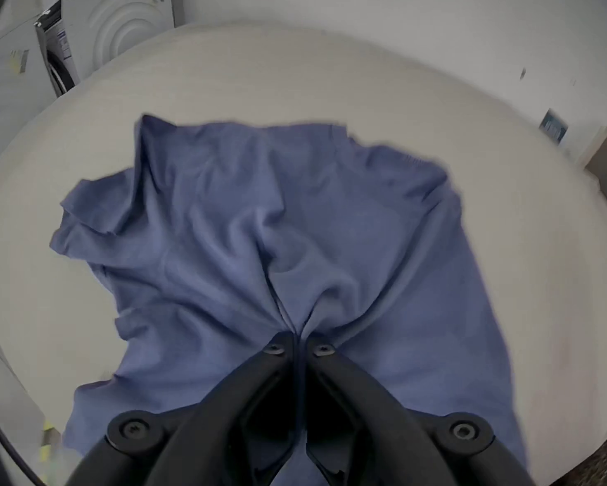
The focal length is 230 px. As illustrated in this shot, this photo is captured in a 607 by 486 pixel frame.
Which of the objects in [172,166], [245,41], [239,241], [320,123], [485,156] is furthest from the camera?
[245,41]

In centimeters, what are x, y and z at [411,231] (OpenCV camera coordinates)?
(9.1, -0.9, 18.2)

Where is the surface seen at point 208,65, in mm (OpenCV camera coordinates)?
(-183, -340, 340)

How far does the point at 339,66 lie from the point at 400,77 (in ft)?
0.494

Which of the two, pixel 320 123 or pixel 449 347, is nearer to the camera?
pixel 449 347

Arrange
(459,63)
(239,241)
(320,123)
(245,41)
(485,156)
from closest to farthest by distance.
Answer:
(239,241)
(320,123)
(485,156)
(245,41)
(459,63)

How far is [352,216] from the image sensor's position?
0.617 ft

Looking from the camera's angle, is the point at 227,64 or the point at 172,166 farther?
the point at 227,64

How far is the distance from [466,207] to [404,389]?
20.9 centimetres

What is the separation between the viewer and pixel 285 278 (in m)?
0.147

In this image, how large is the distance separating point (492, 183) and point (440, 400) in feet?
0.984

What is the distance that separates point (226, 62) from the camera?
1.145ft

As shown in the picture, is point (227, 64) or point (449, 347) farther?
point (227, 64)

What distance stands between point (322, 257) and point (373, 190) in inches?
3.51

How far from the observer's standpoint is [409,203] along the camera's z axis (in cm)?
20.2

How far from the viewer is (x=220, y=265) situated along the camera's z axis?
0.147 meters

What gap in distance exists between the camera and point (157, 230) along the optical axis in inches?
6.00

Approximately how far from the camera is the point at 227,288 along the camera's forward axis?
5.48 inches

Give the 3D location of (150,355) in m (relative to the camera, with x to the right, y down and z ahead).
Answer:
(-0.094, 0.071, 0.115)

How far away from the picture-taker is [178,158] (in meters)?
0.197

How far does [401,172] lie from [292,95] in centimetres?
19.5

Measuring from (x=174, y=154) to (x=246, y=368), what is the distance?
8.25 inches

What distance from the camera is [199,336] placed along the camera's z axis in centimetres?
12.6
